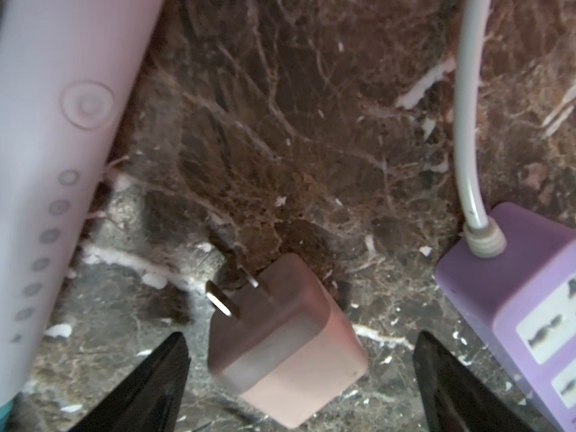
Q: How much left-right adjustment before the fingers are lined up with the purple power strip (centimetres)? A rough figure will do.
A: 10cm right
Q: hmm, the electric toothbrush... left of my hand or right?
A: Left
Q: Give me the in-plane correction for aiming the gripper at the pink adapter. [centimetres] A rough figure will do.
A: 0cm left / 1cm up
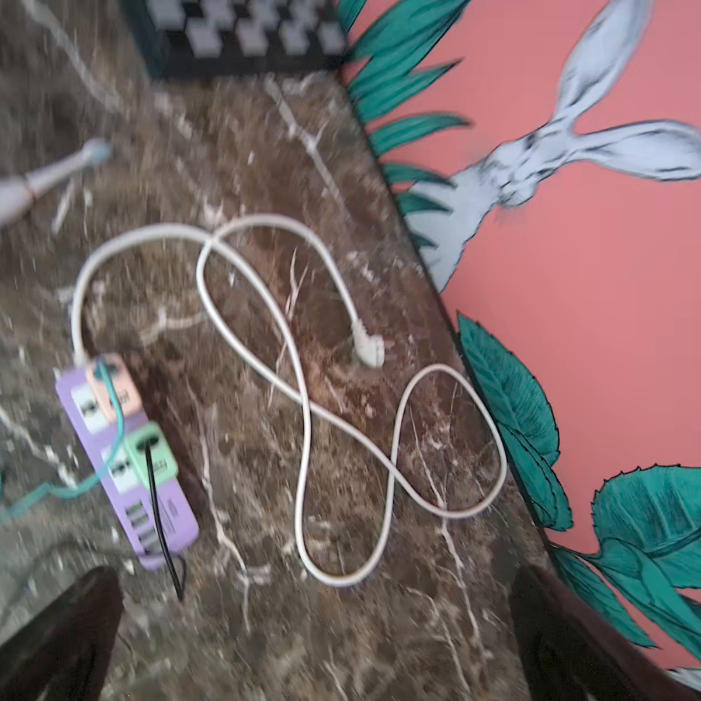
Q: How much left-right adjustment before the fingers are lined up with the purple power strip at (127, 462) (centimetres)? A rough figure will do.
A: 15cm left
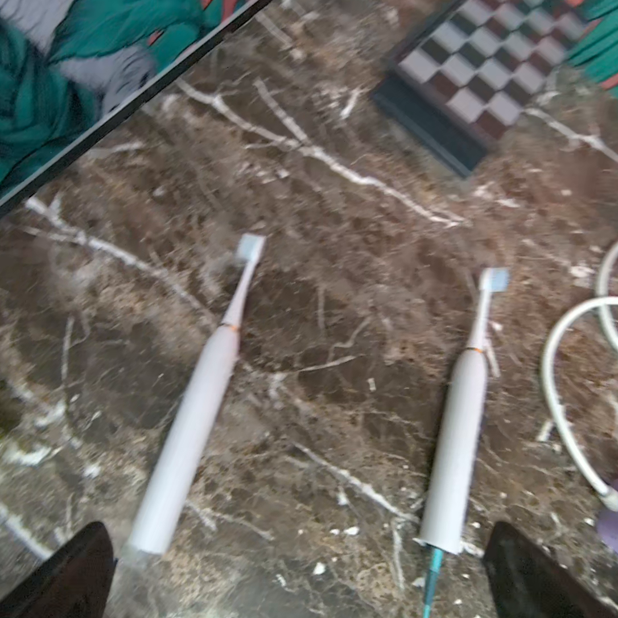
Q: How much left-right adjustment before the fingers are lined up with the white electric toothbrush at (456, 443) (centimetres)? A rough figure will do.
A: 11cm right
